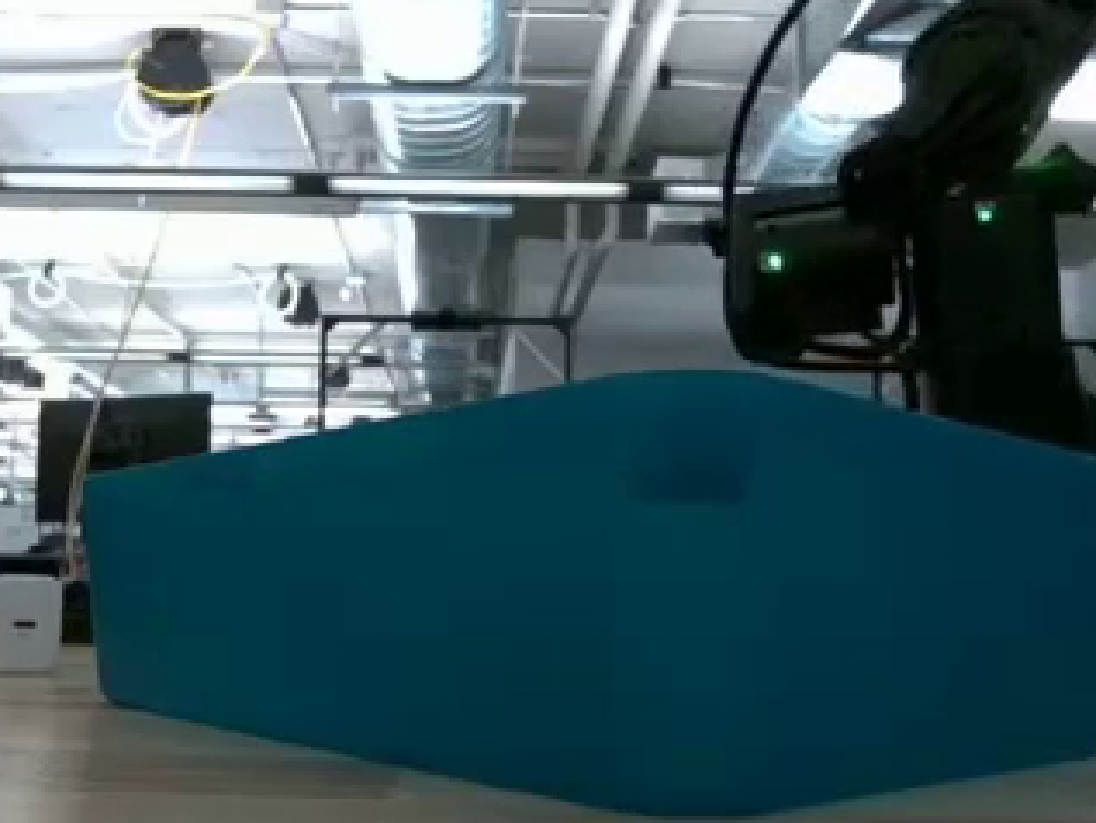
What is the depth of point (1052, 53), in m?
0.439
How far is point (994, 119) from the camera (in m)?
0.444
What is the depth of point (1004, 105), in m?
0.443
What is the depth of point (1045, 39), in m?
0.440
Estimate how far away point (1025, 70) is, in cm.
44.2
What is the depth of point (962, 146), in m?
0.463
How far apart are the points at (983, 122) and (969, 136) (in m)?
0.007
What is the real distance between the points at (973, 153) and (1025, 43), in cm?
4.5
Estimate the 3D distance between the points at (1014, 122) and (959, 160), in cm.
3.2
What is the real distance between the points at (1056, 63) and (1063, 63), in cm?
0.9
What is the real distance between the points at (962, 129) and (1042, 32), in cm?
4.5
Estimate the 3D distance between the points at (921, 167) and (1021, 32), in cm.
7.0
